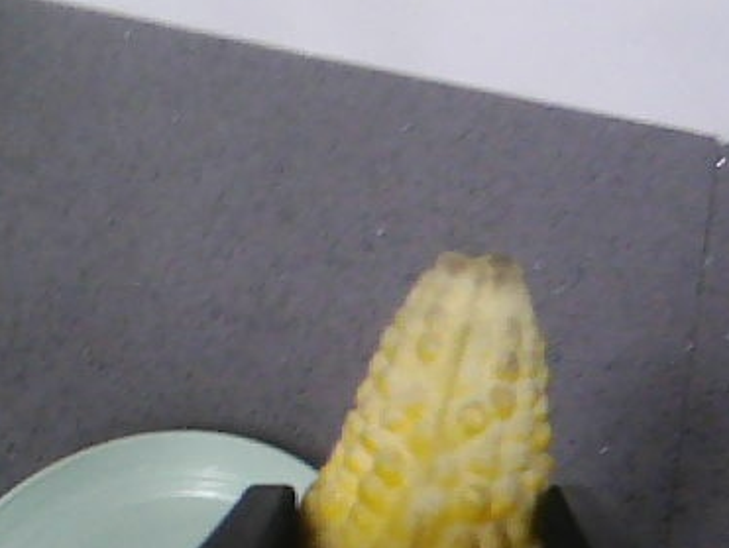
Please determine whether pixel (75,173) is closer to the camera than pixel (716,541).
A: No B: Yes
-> A
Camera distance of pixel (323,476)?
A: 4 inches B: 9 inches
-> A
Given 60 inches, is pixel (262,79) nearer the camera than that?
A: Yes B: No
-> A
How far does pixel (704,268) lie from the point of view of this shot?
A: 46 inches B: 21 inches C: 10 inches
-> B
